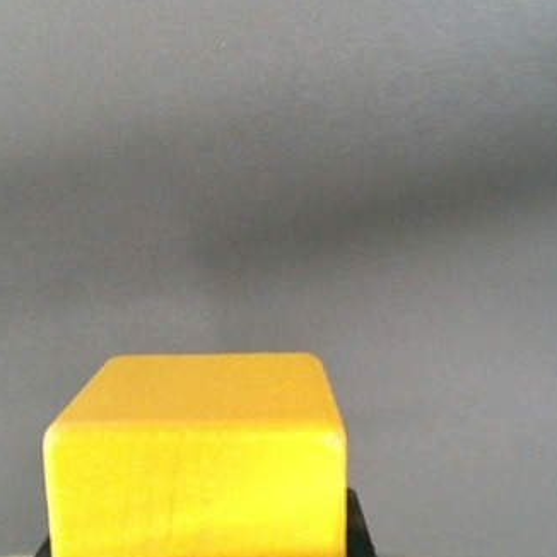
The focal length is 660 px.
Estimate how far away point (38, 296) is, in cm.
39.0
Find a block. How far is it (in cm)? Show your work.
Location: (197, 467)
Endpoints: (49, 526), (343, 521)
Span in pixels = √((343 - 49)² + (526 - 521)²) = 294 px
Real span ≈ 5.1 cm
Depth = focal length × real span / span in pixels = 660 × 5.1 / 294 = 11.4 cm
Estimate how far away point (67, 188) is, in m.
0.382
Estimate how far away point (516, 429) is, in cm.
37.5
